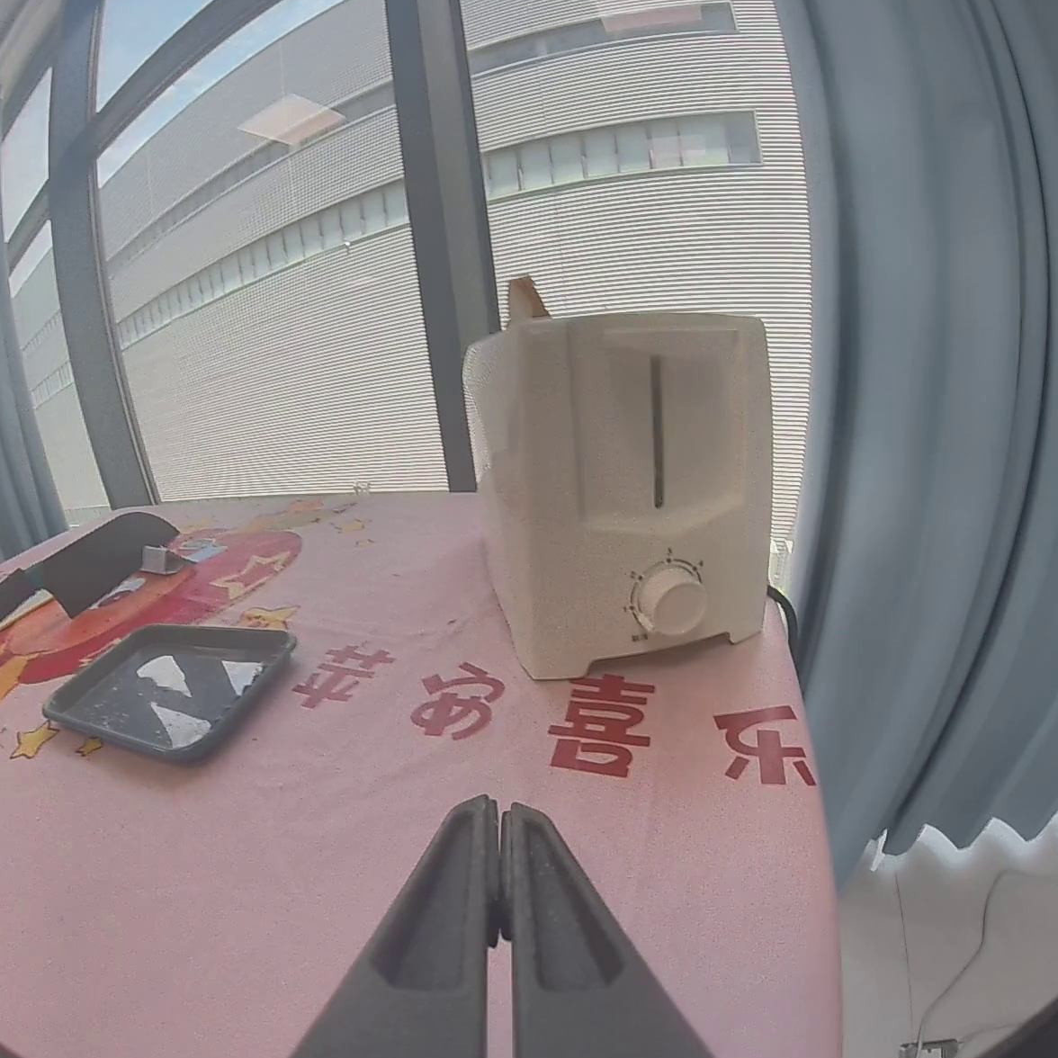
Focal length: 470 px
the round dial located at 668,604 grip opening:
33 mm
